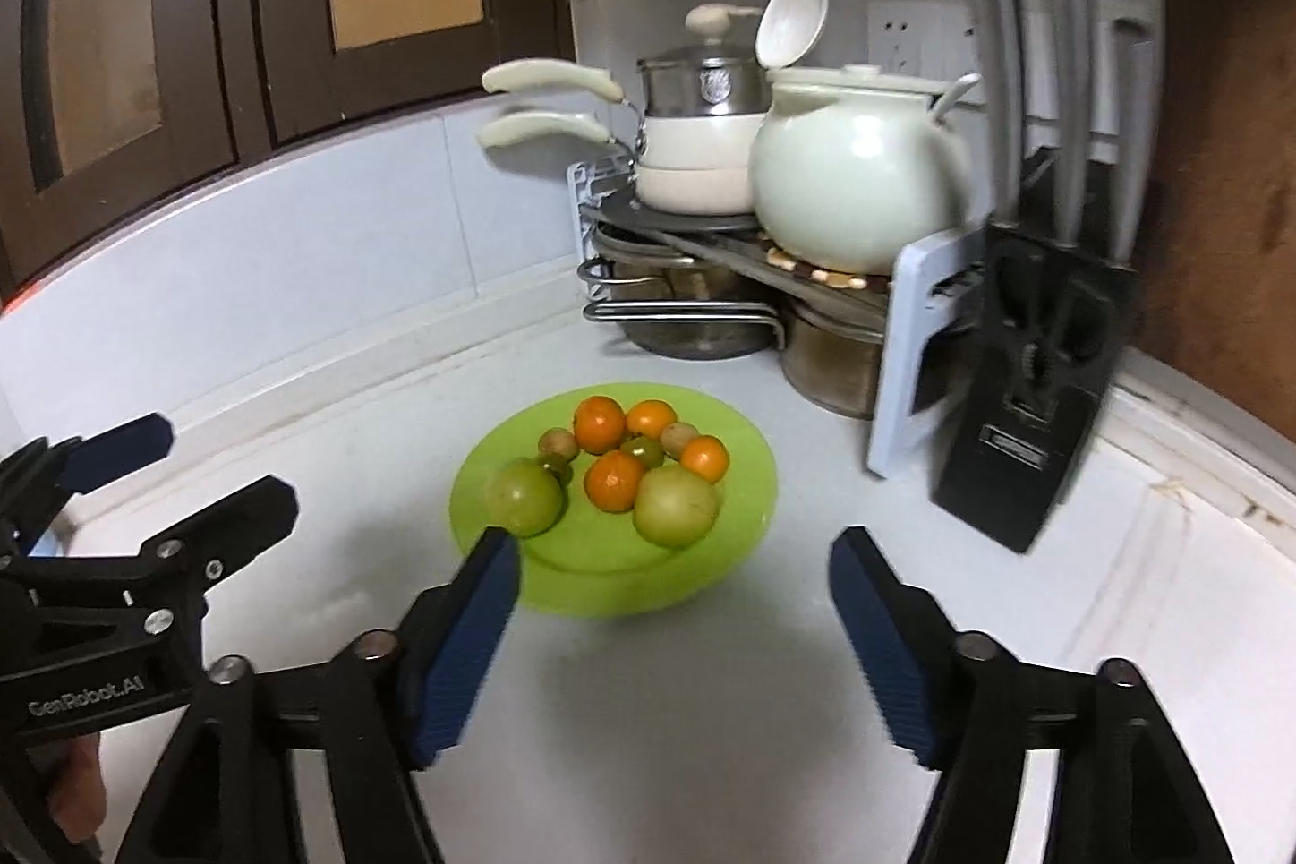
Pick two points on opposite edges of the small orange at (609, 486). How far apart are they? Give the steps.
True size: about 3.9 cm
Endpoints: (602, 510), (622, 452)
Apparent size = sqrt((622 - 602)^2 + (510 - 452)^2) = 61 px
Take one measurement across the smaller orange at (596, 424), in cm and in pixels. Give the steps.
True size: about 3.9 cm
Endpoints: (573, 436), (623, 413)
Apparent size = sqrt((623 - 573)^2 + (436 - 413)^2) = 55 px
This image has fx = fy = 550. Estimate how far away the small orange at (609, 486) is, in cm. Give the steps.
Distance from the camera = focal length * true size / apparent size = 550 * 3.9 / 61 = 35.2 cm
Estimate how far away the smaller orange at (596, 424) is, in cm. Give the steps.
Distance from the camera = focal length * true size / apparent size = 550 * 3.9 / 55 = 39.0 cm
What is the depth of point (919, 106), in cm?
27.0
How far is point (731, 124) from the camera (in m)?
0.414
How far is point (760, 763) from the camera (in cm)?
21.2
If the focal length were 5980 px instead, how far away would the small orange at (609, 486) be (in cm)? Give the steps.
Distance from the camera = focal length * true size / apparent size = 5980 * 3.9 / 61 = 382.3 cm
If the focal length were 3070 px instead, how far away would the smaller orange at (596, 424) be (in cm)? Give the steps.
Distance from the camera = focal length * true size / apparent size = 3070 * 3.9 / 55 = 217.7 cm
